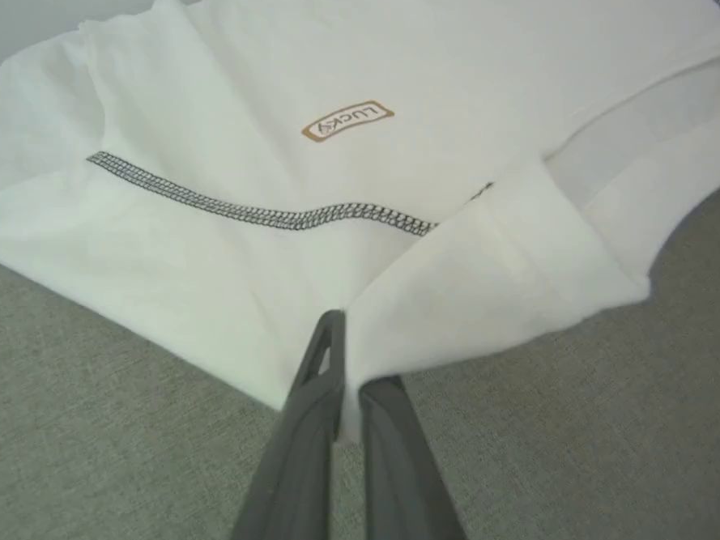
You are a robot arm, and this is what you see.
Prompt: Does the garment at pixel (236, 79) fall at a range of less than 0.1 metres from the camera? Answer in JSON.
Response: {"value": false}

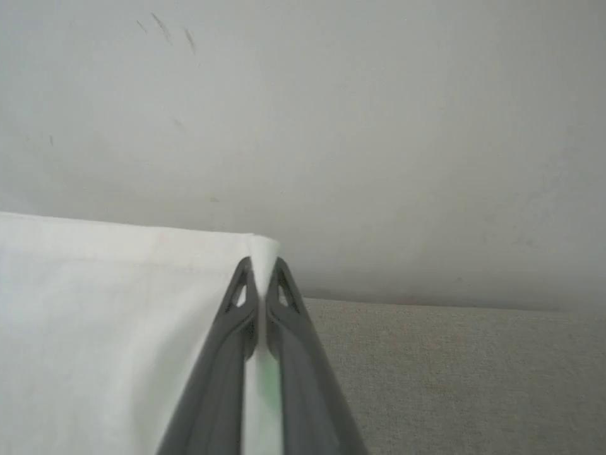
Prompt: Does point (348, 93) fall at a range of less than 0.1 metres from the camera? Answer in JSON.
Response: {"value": false}

